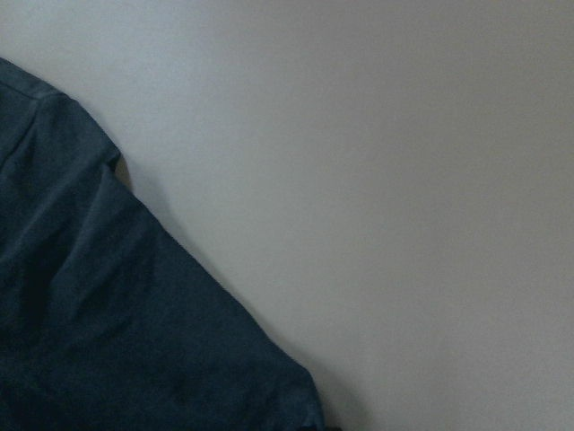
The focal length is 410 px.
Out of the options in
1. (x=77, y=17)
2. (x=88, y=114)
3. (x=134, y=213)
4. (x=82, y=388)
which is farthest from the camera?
(x=77, y=17)

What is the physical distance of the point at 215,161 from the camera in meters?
0.211

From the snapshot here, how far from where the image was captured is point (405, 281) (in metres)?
0.174

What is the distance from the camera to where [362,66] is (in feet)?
0.722

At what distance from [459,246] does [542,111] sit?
3.16 inches

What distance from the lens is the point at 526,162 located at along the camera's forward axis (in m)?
0.187

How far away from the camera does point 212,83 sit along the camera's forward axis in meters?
0.231

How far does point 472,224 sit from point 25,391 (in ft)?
0.675

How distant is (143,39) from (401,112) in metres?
0.161

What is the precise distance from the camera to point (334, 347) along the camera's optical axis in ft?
0.550

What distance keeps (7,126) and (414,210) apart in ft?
0.752

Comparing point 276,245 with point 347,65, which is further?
point 347,65

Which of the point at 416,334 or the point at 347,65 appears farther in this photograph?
the point at 347,65

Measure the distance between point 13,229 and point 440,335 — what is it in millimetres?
209

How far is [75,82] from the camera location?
0.246m

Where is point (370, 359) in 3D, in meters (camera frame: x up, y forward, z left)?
(-0.057, 0.164, -0.033)

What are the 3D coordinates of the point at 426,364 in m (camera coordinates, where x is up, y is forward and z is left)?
(-0.058, 0.161, -0.054)

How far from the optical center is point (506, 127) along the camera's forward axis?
7.68 inches

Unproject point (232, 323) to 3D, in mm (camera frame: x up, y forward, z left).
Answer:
(-47, 179, 24)

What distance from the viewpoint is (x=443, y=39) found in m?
0.220

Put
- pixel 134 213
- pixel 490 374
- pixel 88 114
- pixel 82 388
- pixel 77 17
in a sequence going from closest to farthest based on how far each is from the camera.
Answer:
pixel 490 374, pixel 82 388, pixel 134 213, pixel 88 114, pixel 77 17

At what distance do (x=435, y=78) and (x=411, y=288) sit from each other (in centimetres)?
11.0
